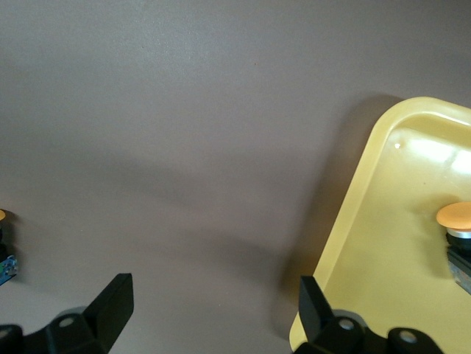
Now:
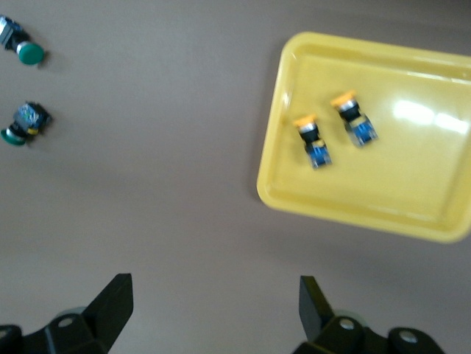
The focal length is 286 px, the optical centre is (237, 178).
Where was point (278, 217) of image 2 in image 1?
out of view
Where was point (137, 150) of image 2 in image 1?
[95, 238]
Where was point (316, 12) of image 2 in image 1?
[441, 58]
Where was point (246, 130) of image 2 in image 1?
[282, 234]
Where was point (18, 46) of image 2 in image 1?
out of view
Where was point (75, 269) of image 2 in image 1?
out of view
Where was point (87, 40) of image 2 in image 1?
[16, 41]
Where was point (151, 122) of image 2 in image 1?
[123, 198]
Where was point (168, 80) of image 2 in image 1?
[158, 135]
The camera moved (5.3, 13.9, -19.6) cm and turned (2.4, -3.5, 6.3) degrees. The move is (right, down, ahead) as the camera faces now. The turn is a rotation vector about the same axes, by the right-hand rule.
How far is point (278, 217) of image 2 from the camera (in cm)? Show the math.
Match in image 1: out of view, so can't triangulate
Estimated depth ≈ 49.0 cm
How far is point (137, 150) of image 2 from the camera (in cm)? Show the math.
Match in image 1: (95, 238)
Lens distortion: small
Without the rotation = (95, 238) rotated by (-2.4, 3.5, -6.3) degrees = (123, 263)
Disparity in y = 263 - 150 = 113 px
Pixels from centre = 263 - 178 = 85 px
Depth = (focal length × move down - pixels from centre × move ahead) / disparity = (286 × 13.9 - 85 × (-19.6)) / 113 = (3975.4 - (-1666)) / 113 = 5641.4 / 113 = 49.9 cm
